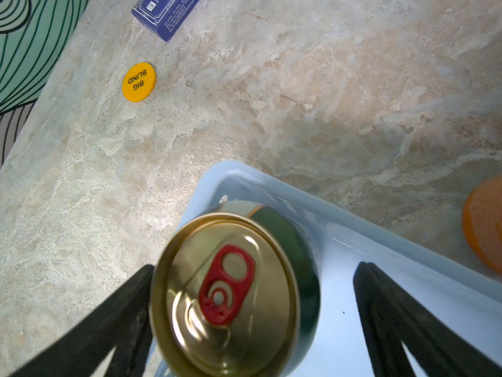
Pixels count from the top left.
**Question:** How far is the yellow disc at x=140, y=79 displaced sideways from the gripper fingers? [m] No need to be exact. Digits only. Use signs: + is left.
**Answer:** 0.15

**Question:** What forward advance puts the fingertips level with the yellow disc at x=140, y=79? [m] No need to be exact. Digits only.
**Answer:** 0.24

**Question:** Robot, how far up or down in your own frame do you need to shift to line up with the yellow disc at x=140, y=79? [m] No need to be exact. Digits only. Positive means up.
**Answer:** 0.08

